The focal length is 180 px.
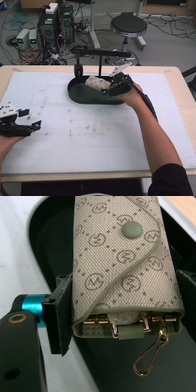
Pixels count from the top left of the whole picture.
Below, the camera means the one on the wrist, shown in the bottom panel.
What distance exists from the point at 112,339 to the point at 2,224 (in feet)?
0.620

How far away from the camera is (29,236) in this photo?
7.22 inches

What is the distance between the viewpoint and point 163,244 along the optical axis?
9.4cm

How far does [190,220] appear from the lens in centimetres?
25.9

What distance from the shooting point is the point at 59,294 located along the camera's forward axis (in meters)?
0.081

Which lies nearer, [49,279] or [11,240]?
[49,279]

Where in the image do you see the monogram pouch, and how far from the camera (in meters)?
[123, 262], 0.087 meters

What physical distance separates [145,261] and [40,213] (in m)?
0.160

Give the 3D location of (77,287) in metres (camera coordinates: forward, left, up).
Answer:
(0.091, 0.010, 0.003)

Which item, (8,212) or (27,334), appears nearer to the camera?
(27,334)

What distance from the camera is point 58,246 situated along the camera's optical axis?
0.207 m

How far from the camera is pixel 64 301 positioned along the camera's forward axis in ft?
0.277

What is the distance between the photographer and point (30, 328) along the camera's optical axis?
0.222 feet

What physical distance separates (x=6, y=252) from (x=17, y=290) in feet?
0.168

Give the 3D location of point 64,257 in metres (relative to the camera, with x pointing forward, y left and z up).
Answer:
(0.201, 0.036, 0.040)

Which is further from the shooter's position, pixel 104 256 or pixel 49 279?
pixel 49 279

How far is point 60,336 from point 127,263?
4.7 cm

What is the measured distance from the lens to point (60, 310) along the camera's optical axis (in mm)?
78
